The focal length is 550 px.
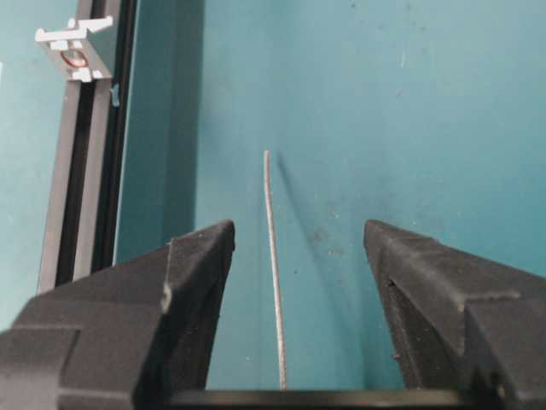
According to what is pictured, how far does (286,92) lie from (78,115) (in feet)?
0.310

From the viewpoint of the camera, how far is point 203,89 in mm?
265

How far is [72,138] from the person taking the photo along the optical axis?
8.63 inches

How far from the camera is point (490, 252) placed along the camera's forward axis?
0.227 m

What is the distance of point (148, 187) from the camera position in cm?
25.1

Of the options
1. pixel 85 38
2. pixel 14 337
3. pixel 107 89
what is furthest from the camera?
pixel 107 89

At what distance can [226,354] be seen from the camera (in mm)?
223

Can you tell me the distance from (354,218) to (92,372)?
0.589ft

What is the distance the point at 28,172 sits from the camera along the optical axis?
25.7 centimetres

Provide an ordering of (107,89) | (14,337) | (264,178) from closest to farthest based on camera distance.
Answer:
(14,337) < (107,89) < (264,178)

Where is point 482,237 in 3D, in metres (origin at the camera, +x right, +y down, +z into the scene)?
(0.088, 0.010, 0.230)

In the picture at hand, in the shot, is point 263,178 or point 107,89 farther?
point 263,178

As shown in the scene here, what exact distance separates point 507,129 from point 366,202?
7.1 cm

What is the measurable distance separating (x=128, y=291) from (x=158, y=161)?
0.173 m

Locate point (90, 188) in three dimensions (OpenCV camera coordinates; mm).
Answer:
(-68, -10, 211)

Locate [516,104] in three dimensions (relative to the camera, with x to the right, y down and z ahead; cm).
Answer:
(11.1, -4.9, 24.8)

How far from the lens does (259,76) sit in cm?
26.5

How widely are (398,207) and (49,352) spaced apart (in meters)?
0.186

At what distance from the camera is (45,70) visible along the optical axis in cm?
27.4

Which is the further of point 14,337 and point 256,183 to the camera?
point 256,183

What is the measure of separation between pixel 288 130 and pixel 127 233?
8.6 cm

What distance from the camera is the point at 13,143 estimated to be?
263 mm

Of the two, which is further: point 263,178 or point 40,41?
point 263,178
